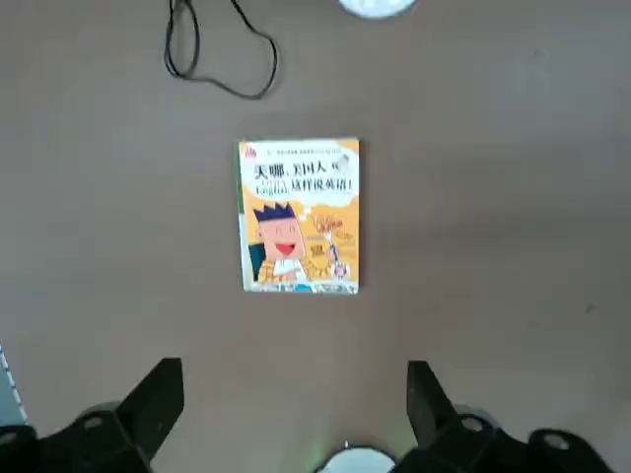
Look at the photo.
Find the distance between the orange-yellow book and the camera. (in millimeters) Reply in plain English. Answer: Estimated at 588 millimetres.
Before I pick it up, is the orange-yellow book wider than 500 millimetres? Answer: no
